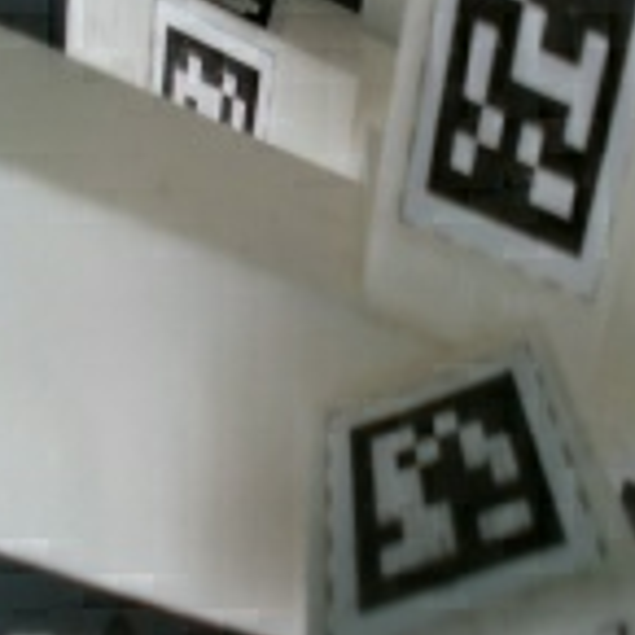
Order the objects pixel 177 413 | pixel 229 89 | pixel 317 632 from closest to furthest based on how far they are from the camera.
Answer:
pixel 317 632 < pixel 177 413 < pixel 229 89

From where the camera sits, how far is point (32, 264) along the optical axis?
0.292 feet

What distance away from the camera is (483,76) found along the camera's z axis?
0.272 feet

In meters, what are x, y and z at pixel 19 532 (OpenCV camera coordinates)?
(-0.040, 0.016, 0.097)

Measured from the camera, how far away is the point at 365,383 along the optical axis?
0.09 meters

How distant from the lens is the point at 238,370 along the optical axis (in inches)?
3.59

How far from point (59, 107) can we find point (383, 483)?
5.6cm

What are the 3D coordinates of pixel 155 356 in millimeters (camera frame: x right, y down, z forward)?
(-21, 3, 91)

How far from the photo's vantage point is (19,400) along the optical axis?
0.306 feet

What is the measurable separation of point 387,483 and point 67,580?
0.16m

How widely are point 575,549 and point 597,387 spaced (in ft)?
0.12

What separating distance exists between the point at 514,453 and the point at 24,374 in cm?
6.2

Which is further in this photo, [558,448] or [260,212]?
[260,212]

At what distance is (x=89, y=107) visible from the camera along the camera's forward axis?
0.10 meters

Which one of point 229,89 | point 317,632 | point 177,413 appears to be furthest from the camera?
point 229,89

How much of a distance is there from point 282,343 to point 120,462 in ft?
0.08

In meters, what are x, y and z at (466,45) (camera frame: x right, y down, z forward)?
(0.018, -0.018, 0.082)

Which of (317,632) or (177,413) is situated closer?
(317,632)

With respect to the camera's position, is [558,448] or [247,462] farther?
[247,462]

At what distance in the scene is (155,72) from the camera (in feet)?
0.52

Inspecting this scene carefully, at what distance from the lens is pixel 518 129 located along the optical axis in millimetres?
84

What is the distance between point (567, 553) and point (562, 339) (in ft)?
0.10

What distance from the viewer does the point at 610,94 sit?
0.08 m
